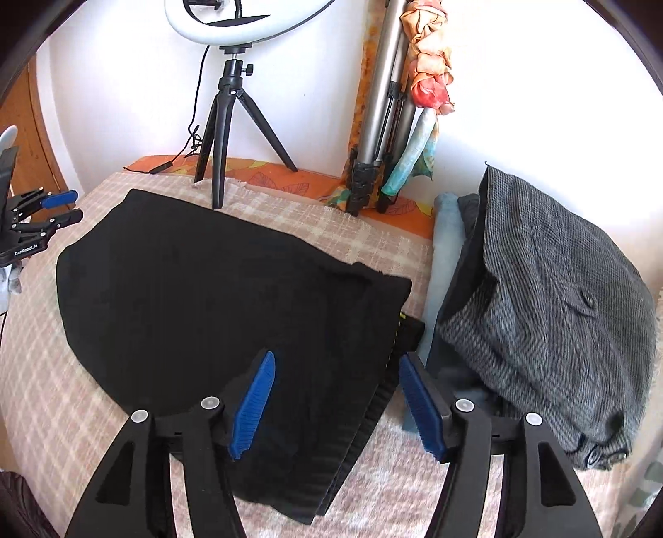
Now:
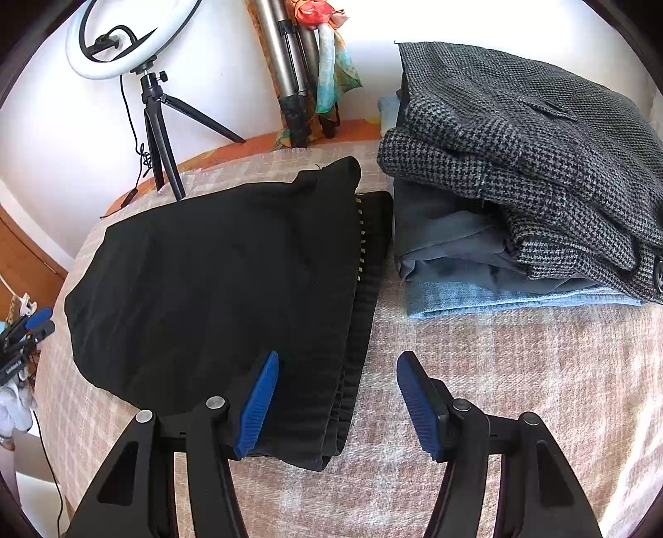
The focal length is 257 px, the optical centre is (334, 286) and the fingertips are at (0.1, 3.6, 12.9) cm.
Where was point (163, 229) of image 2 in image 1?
[189, 230]
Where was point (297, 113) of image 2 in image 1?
[365, 183]
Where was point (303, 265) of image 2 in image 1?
[329, 352]
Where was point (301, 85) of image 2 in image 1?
[380, 154]
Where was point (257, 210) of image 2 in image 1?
[299, 273]
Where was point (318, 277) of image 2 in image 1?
[343, 374]
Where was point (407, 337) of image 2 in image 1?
[394, 443]
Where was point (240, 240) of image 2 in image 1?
[271, 290]
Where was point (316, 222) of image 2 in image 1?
[355, 321]
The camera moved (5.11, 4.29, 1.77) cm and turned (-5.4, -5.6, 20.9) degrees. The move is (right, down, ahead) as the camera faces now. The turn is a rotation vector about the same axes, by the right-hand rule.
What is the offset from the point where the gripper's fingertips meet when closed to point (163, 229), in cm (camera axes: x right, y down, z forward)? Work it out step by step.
Match in image 1: (189, 230)
Lens distortion: too large to triangulate
Depth ≈ 24.8 cm
Right of the camera ≈ -20.1 cm
Down from the camera ≈ -6.8 cm
From the fingertips = (right, down, depth) - fingertips = (-20.1, -6.8, 24.8) - (0.1, 3.6, 12.9) = (-20.2, -10.4, 11.9) cm
Between the fingers? no
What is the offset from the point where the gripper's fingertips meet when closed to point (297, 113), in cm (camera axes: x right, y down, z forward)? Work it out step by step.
Match in image 1: (365, 183)
Lens distortion: too large to triangulate
Depth ≈ 22.8 cm
Right of the camera ≈ -3.9 cm
Down from the camera ≈ -18.7 cm
From the fingertips = (right, down, depth) - fingertips = (-3.9, -18.7, 22.8) - (0.1, 3.6, 12.9) = (-4.0, -22.3, 9.9) cm
Between the fingers? no
